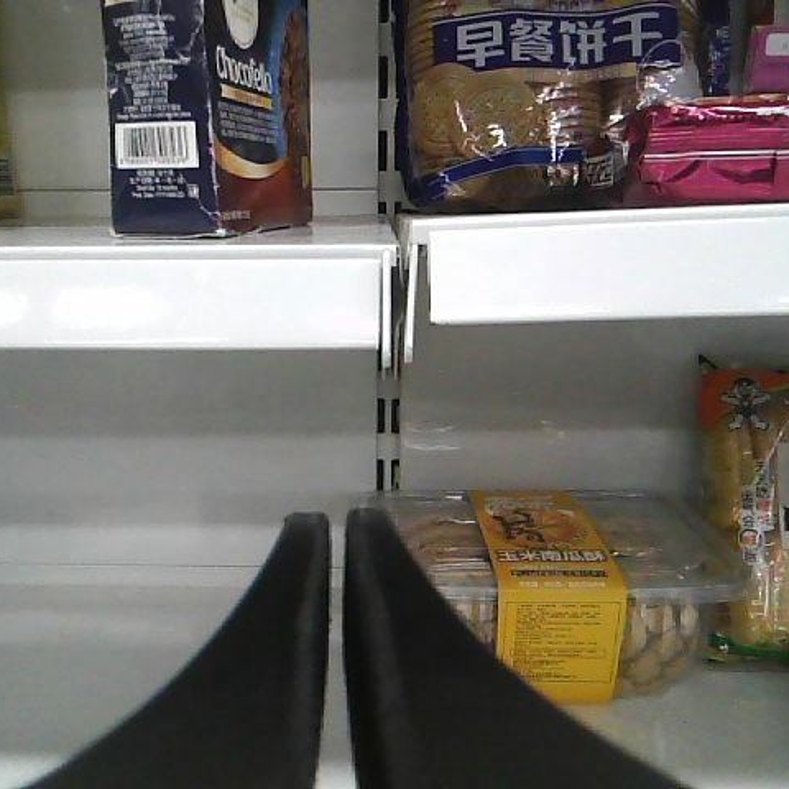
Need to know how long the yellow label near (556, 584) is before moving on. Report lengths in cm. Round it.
It comes to about 15 cm.

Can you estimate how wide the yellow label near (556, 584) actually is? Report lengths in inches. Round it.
Best guess: 3 in.

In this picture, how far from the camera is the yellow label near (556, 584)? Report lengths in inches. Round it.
18 in or so.

